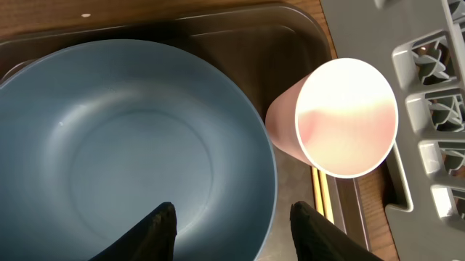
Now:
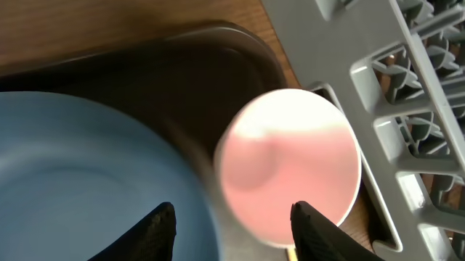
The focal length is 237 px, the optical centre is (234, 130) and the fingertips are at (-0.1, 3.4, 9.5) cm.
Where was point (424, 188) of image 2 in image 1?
[440, 156]
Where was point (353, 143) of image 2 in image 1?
[394, 114]
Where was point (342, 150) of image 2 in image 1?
[382, 120]
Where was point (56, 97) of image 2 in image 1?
[160, 47]
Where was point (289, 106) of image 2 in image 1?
[347, 75]
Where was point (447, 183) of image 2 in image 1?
[457, 164]
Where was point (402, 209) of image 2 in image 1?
[418, 174]
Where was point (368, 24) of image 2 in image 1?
[417, 13]
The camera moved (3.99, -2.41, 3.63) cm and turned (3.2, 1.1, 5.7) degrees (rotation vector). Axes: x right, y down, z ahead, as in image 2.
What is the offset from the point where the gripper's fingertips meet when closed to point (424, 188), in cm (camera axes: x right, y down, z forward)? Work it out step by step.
In image 1: (440, 156)
Lens distortion: small
With the camera's turn undone = (440, 156) rotated by (-3.2, -1.1, -5.7) degrees = (435, 149)
Parallax in y = 149 − 188 = -39 px
Pixels from centre = 149 − 130 = 19 px
Depth = (focal length × move down − pixels from centre × move ahead) ÷ parallax = (237 × (-2.41) − 19 × 3.63) ÷ (-39) = (-571.17 − 68.97) ÷ (-39) = -640.14 ÷ (-39) = 16.4 cm
Right of the camera ≈ 13.4 cm
Down from the camera ≈ 4.1 cm
Offset = (right, down, depth) − fingertips = (13.4, 4.1, 16.4) − (-0.1, 3.4, 9.5) = (13.5, 0.7, 6.9) cm
Between the fingers? no
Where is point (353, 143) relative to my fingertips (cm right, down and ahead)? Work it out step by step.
In image 1: (394, 114)
Lens distortion: small
With the camera's turn undone = (394, 114) rotated by (-3.2, -1.1, -5.7) degrees = (385, 112)
Parallax in x = 385 − 353 = 32 px
Pixels from centre = 385 − 234 = 151 px
Depth = (focal length × move right − pixels from centre × move ahead) ÷ parallax = (237 × 3.99 − 151 × 3.63) ÷ 32 = (945.63 − 548.13) ÷ 32 = 397.5 ÷ 32 = 12.4 cm
Right of the camera = (x − centre x) × depth ÷ focal length = (353 − 234) × 12.4 ÷ 237 = 6.2 cm
Down from the camera = (y − centre y) × depth ÷ focal length = (143 − 130) × 12.4 ÷ 237 = 0.7 cm
Offset = (right, down, depth) − fingertips = (6.2, 0.7, 12.4) − (-0.1, 3.4, 9.5) = (6.3, -2.7, 2.9) cm
Between the fingers? no
